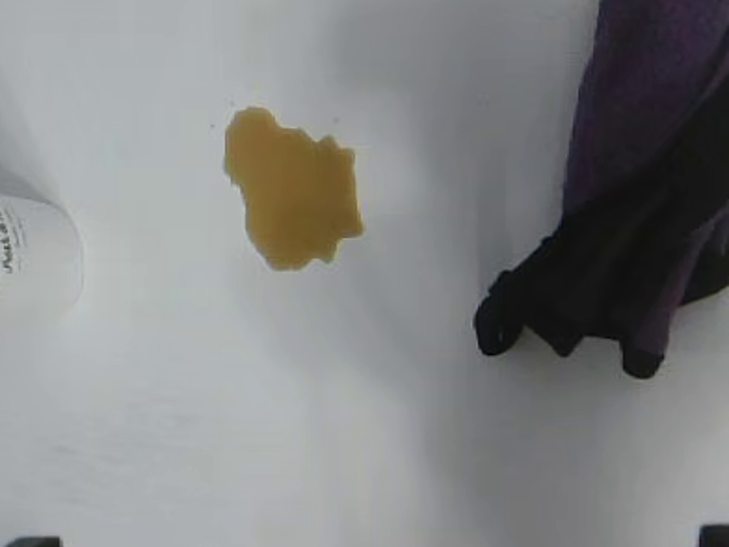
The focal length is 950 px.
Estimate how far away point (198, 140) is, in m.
0.39
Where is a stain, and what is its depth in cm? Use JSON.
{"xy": [296, 181], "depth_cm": 36.0}
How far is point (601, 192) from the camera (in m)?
0.26
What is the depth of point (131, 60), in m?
0.41
